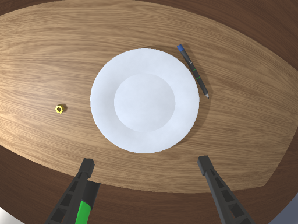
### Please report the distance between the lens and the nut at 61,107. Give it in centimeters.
Around 29.6 cm

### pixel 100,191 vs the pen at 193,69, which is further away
Pixel 100,191

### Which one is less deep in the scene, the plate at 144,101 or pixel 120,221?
The plate at 144,101

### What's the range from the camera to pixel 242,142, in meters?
Around 0.352 m

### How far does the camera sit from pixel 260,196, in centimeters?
Around 147.9 cm

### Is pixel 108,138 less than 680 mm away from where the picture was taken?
Yes

